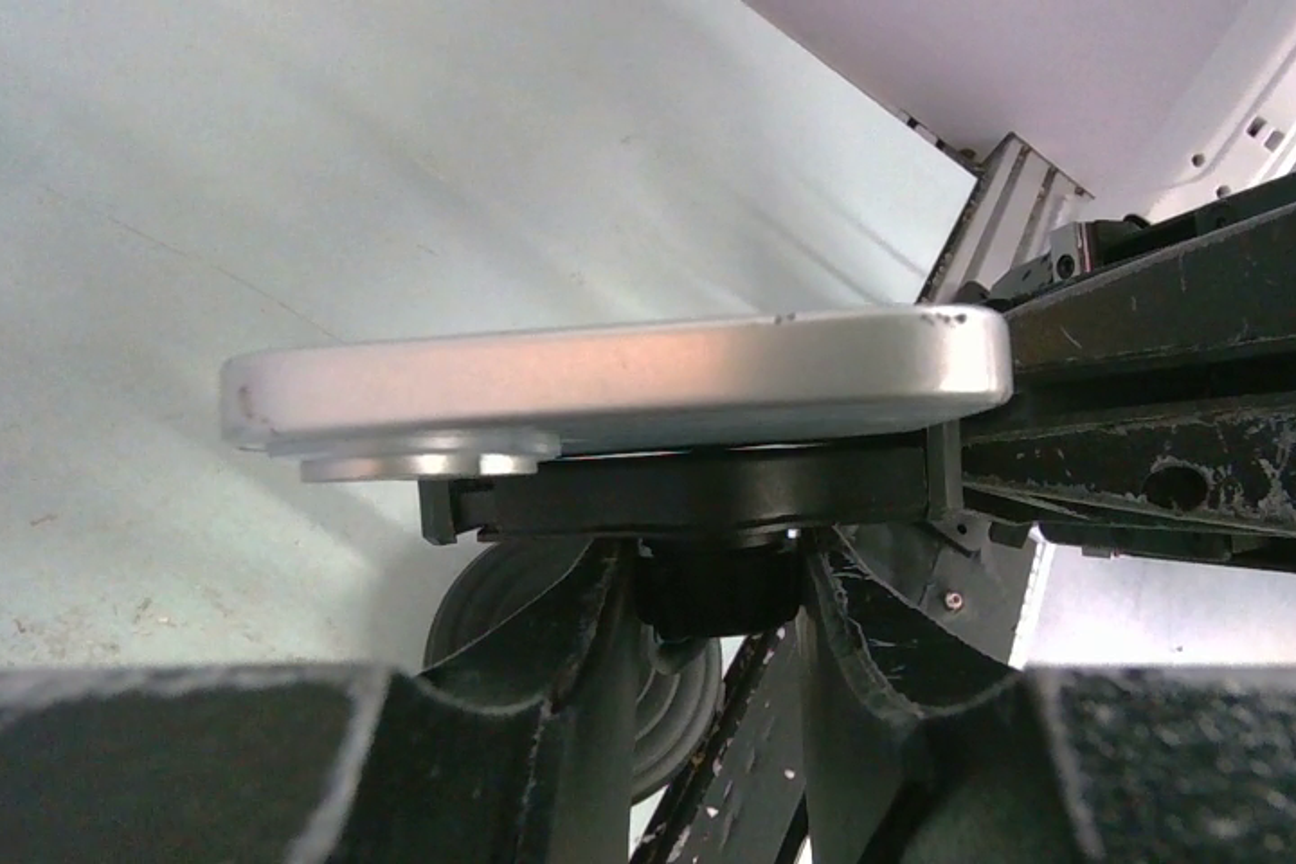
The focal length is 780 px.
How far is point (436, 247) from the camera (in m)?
0.384
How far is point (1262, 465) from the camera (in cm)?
11.6
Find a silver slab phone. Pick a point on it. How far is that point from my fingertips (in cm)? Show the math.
Where the fingertips would meet: pixel (727, 526), depth ≈ 14.9 cm
Silver slab phone: pixel (456, 405), depth ≈ 6.4 cm
Ahead = object depth - fingertip depth = 6.4 - 14.9 = -8.5 cm
Right of the fingertips ≈ -2.1 cm
Down from the fingertips ≈ -2.0 cm
Distance = sqrt(ahead^2 + right^2 + down^2) = sqrt((-8.5)^2 + (-2.1)^2 + (-2.0)^2) = 9.0 cm
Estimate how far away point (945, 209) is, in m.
0.581
